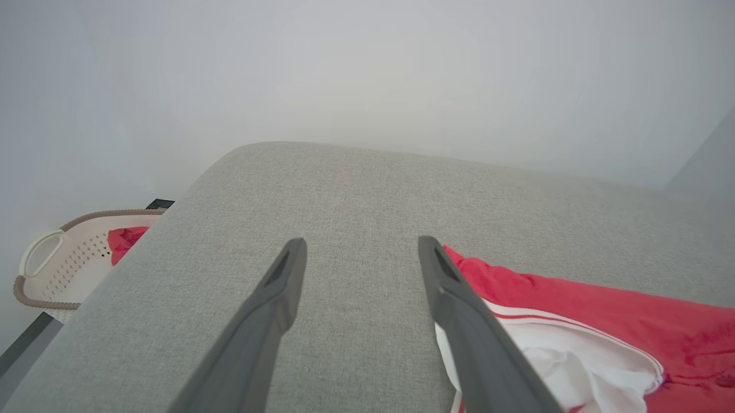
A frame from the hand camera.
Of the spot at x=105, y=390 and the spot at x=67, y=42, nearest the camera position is the spot at x=105, y=390.
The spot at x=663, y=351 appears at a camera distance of 20.8 cm.
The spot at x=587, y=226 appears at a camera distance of 33.8 cm.
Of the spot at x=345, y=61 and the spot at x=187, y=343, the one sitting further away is the spot at x=345, y=61.
